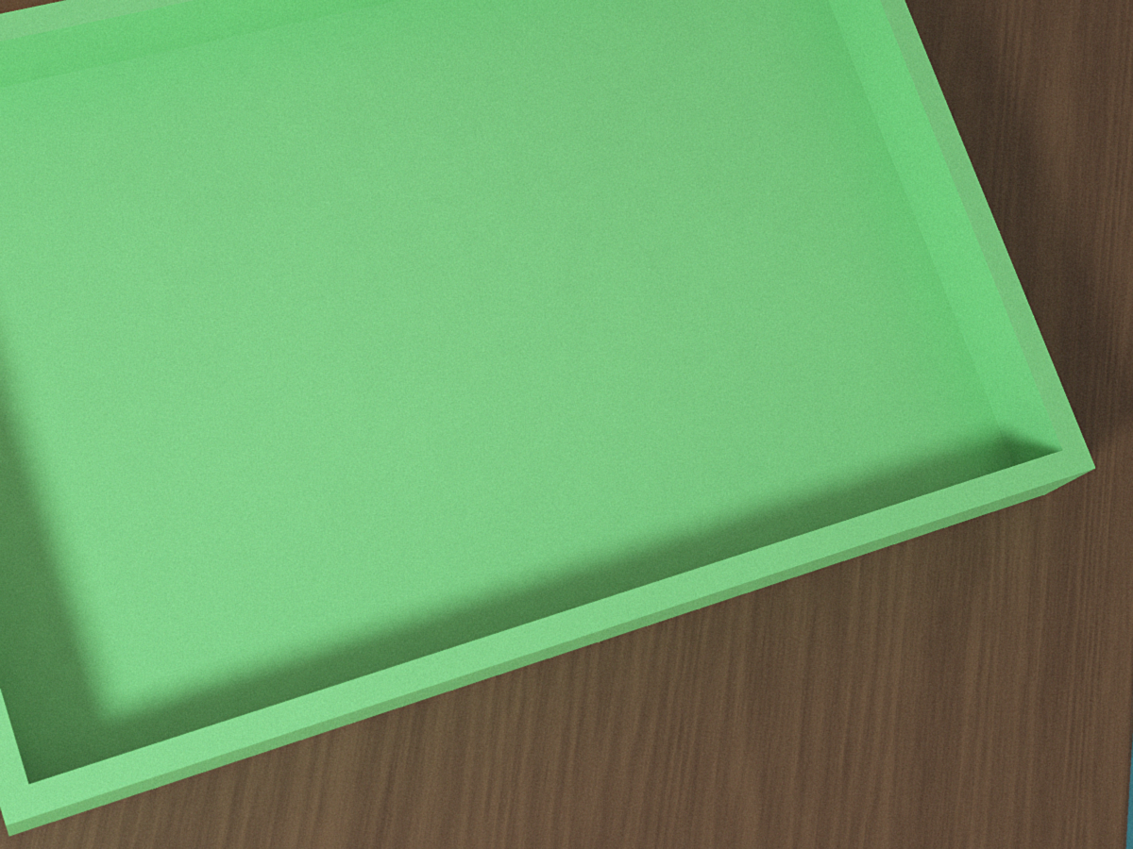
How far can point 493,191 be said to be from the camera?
56.4 centimetres

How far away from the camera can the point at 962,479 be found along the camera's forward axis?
22.58 inches

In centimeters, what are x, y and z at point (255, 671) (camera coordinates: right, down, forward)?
(-7.8, 6.2, 51.4)

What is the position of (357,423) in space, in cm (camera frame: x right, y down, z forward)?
(-5.5, 0.0, 53.7)

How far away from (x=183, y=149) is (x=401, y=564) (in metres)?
0.126

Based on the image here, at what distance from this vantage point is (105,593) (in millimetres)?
511

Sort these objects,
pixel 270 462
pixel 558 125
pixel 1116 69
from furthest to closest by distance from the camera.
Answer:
pixel 1116 69 → pixel 558 125 → pixel 270 462

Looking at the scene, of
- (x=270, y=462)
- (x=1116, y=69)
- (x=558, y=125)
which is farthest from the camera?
(x=1116, y=69)

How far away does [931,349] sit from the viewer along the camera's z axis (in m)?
0.582

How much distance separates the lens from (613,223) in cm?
57.0

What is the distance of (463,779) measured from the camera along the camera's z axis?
1.716 feet

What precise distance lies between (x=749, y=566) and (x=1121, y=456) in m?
0.136

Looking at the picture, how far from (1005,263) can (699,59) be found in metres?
0.106

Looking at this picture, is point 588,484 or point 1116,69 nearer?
point 588,484

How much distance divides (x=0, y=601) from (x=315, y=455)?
87 mm

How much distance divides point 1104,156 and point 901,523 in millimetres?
154

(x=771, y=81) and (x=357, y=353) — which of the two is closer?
(x=357, y=353)

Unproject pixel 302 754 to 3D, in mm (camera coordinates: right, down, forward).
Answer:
(-66, 83, 516)

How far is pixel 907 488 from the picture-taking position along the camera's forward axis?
0.569 meters

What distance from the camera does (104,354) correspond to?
527 millimetres

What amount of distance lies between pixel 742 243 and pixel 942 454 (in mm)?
81

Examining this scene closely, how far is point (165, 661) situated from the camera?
0.510 meters
